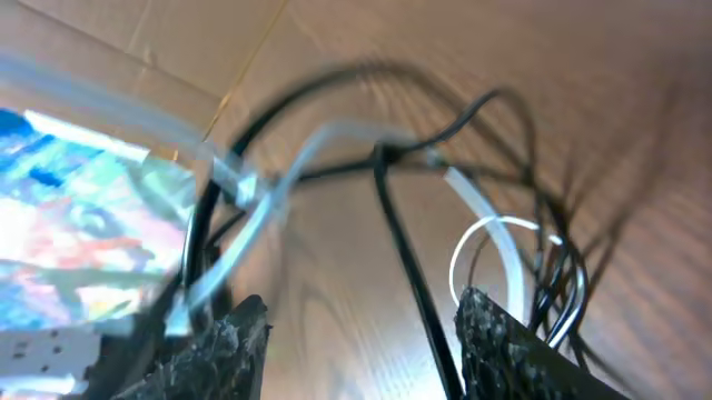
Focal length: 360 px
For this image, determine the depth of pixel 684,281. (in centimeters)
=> 19.5
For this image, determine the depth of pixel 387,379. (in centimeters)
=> 31.4
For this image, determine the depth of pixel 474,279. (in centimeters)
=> 28.2
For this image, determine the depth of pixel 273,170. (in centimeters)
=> 58.4
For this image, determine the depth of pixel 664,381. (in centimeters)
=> 18.9
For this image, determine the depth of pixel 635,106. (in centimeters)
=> 23.6
